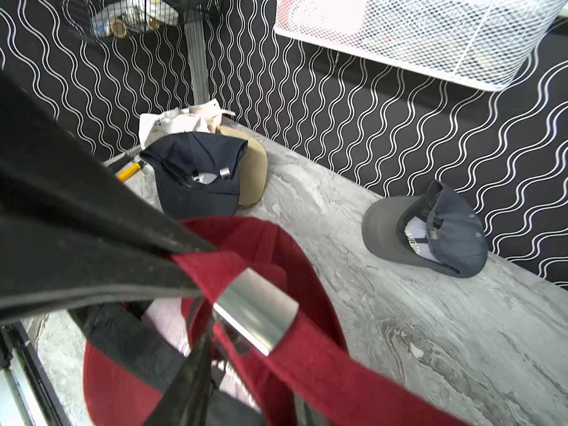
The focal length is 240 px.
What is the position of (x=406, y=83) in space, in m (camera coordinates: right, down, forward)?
(0.254, -0.255, 0.534)

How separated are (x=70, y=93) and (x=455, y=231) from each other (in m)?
0.946

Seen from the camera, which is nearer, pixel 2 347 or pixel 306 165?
pixel 2 347

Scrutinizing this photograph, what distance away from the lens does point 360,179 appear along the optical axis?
0.700 m

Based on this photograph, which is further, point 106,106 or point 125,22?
point 106,106

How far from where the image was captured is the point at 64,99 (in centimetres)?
52.2

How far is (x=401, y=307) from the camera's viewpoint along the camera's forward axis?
47.2cm

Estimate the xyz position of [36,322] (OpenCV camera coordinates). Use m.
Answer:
(-0.410, 0.170, 0.347)

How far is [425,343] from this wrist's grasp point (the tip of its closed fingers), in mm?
447

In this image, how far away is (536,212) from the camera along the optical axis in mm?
529

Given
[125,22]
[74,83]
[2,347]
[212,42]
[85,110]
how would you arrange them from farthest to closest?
1. [212,42]
2. [85,110]
3. [74,83]
4. [125,22]
5. [2,347]

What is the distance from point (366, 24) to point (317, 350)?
0.498 meters

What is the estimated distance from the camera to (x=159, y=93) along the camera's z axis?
74.0 cm

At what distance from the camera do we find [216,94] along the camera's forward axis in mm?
854

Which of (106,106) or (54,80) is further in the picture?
(106,106)

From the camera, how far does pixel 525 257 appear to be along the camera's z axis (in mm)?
581

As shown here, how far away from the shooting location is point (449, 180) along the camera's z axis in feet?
1.919

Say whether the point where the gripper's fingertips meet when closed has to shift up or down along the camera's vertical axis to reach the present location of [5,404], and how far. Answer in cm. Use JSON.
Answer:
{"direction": "down", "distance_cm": 19.6}

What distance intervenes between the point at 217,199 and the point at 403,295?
411 mm

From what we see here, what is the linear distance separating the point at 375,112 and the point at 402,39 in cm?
19.7

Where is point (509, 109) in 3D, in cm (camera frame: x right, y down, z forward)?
(39.4, -17.1, 47.4)

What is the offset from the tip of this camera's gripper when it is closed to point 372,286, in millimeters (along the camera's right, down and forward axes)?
(179, 84, 395)

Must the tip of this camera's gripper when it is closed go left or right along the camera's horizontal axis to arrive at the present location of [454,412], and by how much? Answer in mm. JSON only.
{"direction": "right", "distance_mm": 252}

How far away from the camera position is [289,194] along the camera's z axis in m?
0.629

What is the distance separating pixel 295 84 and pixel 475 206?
512 millimetres

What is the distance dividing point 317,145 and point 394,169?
0.217 metres

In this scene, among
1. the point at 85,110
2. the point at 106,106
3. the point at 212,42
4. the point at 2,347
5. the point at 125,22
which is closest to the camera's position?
the point at 2,347
